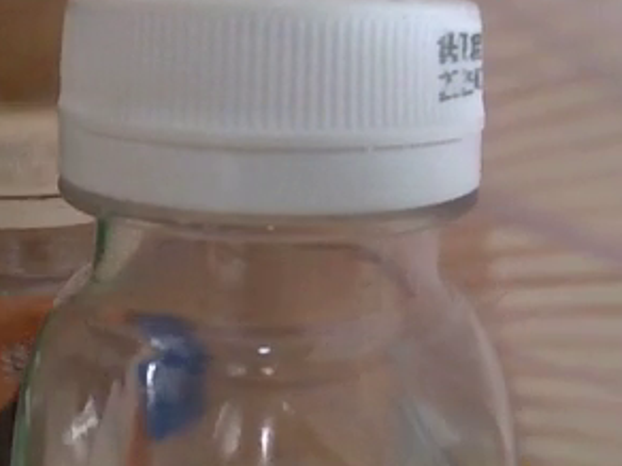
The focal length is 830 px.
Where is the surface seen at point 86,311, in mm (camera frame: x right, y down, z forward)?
(-21, 7, 75)

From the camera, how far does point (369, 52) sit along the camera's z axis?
0.219ft

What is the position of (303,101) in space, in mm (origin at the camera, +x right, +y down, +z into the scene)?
(-1, -10, 65)

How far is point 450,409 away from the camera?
2.94 inches

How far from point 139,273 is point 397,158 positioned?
24 millimetres

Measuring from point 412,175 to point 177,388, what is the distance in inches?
1.03

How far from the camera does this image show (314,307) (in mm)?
71

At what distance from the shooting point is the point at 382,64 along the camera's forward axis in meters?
0.067

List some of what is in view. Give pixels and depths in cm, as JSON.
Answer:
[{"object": "white cap", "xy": [271, 101], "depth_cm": 6.5}]

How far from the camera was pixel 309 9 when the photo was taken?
0.212 ft

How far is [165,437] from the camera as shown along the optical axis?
66 millimetres

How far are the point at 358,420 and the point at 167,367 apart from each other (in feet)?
0.054

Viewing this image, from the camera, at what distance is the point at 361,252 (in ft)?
0.238

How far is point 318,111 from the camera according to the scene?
6.6 cm
